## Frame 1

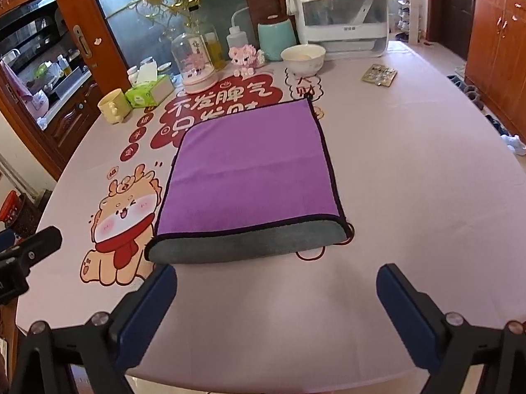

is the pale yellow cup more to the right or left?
Left.
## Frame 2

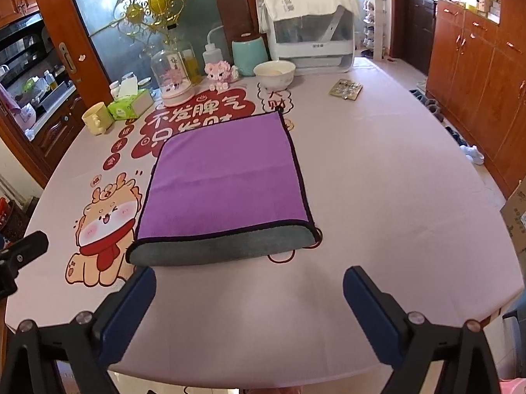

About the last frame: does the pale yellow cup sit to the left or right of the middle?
Left.
